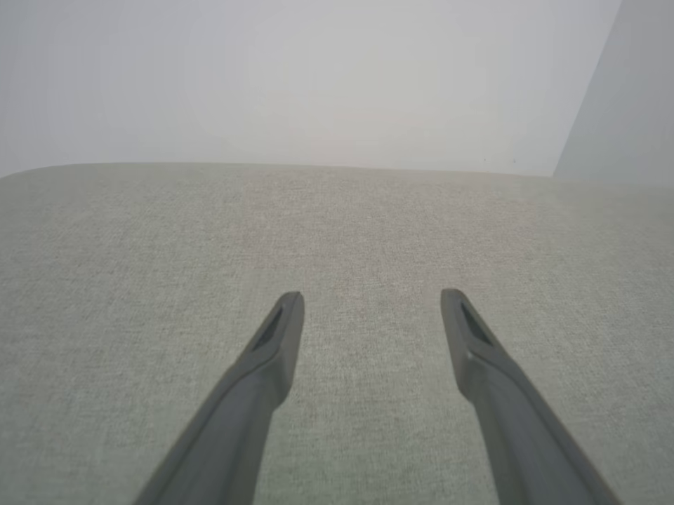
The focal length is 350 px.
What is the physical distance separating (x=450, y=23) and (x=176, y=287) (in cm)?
57.4

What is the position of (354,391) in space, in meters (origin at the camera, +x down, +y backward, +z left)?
(0.076, -0.191, -0.010)

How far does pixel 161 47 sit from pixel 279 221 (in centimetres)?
41.7

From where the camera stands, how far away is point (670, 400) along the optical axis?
0.182 meters

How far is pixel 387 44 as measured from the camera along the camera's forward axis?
0.542 meters

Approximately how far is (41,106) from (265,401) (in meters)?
0.713

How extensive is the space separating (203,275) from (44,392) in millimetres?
107

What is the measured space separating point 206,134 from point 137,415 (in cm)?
52.3

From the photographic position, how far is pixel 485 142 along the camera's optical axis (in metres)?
0.652

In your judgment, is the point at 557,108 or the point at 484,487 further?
the point at 557,108

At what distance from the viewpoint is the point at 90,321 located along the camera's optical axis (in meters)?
0.232

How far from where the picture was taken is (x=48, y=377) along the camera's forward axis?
0.202 m

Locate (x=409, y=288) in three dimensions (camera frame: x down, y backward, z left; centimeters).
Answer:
(2.5, -24.7, -5.3)

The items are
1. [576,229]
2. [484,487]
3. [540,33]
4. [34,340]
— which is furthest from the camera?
[540,33]

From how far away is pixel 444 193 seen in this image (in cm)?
36.9

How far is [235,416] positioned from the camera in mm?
68

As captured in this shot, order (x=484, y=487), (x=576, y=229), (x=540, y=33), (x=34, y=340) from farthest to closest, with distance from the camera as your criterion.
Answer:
1. (x=540, y=33)
2. (x=576, y=229)
3. (x=34, y=340)
4. (x=484, y=487)

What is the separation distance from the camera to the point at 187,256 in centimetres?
28.0

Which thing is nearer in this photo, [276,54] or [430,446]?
[430,446]

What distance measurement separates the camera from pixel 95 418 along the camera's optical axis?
185 mm

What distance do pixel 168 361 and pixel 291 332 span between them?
0.150m

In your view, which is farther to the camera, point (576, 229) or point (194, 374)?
point (576, 229)

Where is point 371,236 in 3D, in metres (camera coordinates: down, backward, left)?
(-0.016, -0.297, -0.030)
